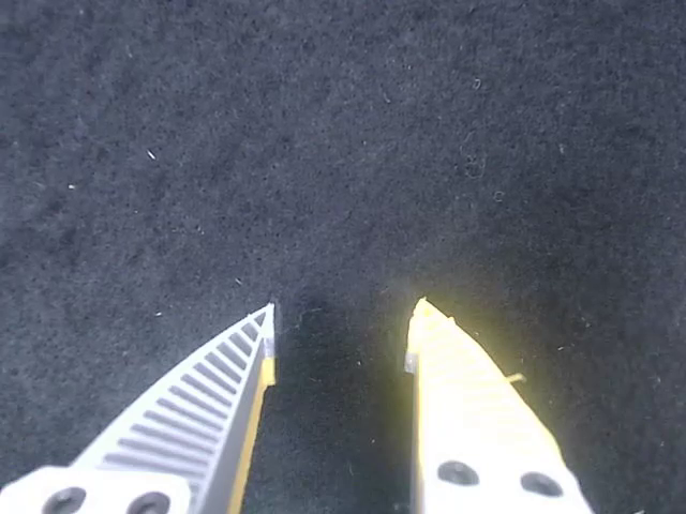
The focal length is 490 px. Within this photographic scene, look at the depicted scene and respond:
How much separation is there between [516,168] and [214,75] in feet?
0.286

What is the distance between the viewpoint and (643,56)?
14.0 cm

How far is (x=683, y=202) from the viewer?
143 mm

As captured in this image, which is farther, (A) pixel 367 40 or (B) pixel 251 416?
(A) pixel 367 40

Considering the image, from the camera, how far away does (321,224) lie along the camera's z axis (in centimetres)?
13.4

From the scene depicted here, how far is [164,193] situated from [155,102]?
24mm

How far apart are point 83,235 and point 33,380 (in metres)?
0.041

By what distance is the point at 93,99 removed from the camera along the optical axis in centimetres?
12.9

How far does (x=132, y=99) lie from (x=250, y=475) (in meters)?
0.107

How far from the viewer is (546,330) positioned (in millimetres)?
140

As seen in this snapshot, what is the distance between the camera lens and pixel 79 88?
0.129 metres

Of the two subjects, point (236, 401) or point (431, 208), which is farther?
point (431, 208)

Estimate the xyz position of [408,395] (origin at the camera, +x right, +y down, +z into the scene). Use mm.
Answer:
(22, 40, 136)

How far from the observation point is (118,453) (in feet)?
0.258

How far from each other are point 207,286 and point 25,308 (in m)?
0.048

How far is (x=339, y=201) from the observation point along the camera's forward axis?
13.4 cm

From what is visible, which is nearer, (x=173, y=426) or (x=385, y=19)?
(x=173, y=426)

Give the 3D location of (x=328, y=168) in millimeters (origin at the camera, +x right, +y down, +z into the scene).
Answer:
(-1, -23, 134)

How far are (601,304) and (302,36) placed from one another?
0.113 metres

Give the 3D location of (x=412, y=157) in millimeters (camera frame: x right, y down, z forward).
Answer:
(22, -26, 136)

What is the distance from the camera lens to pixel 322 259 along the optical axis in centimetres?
13.4
